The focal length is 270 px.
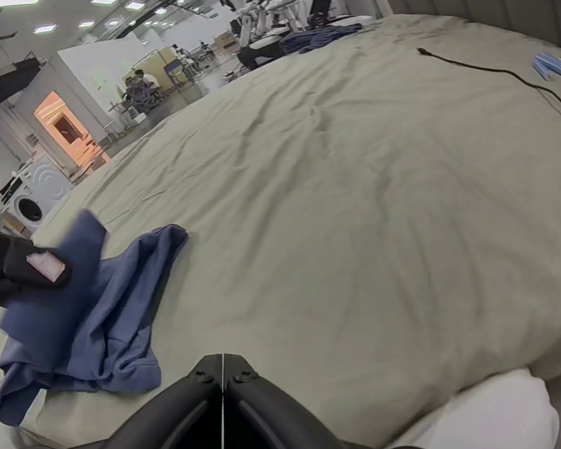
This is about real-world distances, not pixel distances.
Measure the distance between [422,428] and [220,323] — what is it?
6.05 inches

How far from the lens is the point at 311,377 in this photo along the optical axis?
14.2 centimetres

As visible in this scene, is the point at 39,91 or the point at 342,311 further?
the point at 39,91

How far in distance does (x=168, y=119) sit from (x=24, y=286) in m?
0.997

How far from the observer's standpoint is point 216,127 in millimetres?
565

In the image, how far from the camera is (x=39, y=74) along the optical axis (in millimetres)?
4437

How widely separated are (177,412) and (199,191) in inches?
13.16

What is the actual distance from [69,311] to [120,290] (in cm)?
5.7

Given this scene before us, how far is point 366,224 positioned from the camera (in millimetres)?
208

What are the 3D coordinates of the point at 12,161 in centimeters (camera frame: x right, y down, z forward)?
(-722.2, -201.9, 480.6)

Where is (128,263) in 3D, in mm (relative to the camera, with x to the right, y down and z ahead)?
(-144, 37, 228)

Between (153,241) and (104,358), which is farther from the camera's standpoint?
(153,241)

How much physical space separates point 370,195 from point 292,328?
129 mm

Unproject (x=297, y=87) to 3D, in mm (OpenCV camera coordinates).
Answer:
(47, -285, 530)

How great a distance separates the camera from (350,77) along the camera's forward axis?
45.6cm

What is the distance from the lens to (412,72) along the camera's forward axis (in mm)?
385

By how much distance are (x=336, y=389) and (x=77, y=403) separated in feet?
0.794

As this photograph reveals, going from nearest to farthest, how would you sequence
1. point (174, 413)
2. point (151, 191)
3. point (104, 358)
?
1. point (174, 413)
2. point (104, 358)
3. point (151, 191)

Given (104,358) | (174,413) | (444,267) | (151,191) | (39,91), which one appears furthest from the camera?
(39,91)

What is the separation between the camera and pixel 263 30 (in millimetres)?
3618

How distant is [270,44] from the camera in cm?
341.6

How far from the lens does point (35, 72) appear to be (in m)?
4.344

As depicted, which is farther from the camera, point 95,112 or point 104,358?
point 95,112
